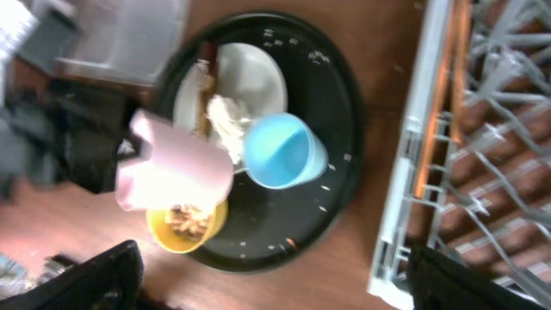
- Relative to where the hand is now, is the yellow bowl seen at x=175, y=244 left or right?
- Going by the photo, left.
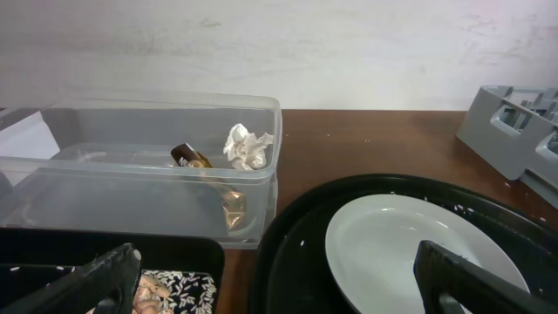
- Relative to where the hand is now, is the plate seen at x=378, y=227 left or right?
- Going by the photo, right.
